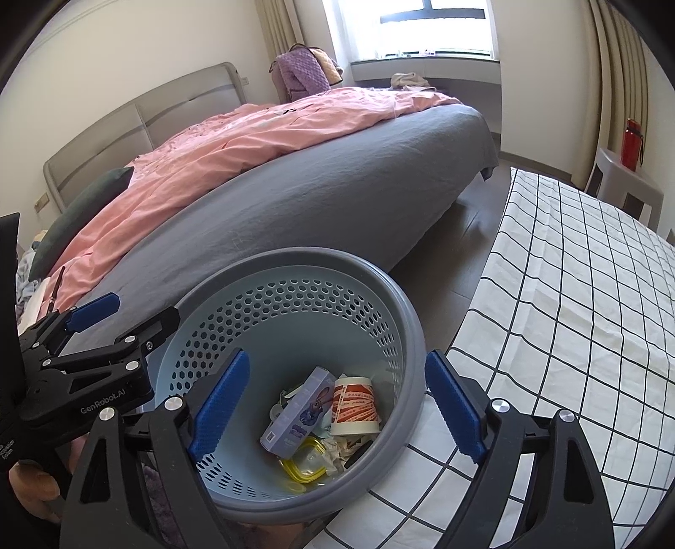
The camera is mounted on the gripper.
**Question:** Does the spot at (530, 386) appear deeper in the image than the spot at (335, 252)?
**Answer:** Nope

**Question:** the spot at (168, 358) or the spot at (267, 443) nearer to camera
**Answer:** The spot at (168, 358)

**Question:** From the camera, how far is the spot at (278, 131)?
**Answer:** 466 mm

